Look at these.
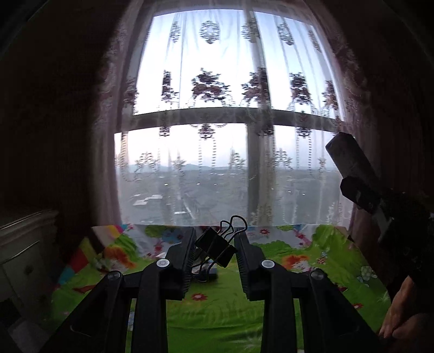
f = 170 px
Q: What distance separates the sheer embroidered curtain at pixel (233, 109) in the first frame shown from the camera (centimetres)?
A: 67.6
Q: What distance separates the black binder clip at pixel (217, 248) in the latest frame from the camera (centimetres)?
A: 10.9
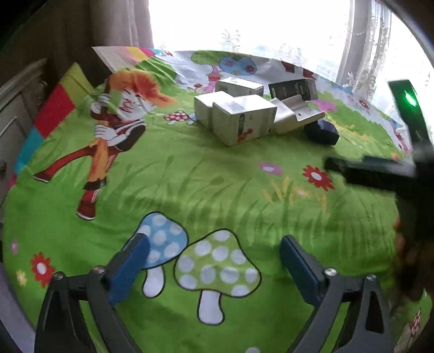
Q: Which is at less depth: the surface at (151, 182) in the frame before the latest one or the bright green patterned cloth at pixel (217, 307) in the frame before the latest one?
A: bright green patterned cloth at pixel (217, 307) in the frame before the latest one
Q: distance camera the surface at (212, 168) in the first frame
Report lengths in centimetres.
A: 72.6
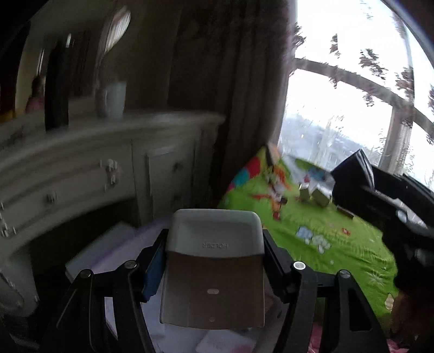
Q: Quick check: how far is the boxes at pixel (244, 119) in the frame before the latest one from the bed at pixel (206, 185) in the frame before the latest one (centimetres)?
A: 8.1
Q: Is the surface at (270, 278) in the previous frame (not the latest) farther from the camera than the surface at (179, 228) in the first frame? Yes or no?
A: No
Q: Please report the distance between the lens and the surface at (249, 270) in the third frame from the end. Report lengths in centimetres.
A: 7.6
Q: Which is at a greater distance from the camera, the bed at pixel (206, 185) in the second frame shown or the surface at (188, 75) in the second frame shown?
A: surface at (188, 75) in the second frame shown
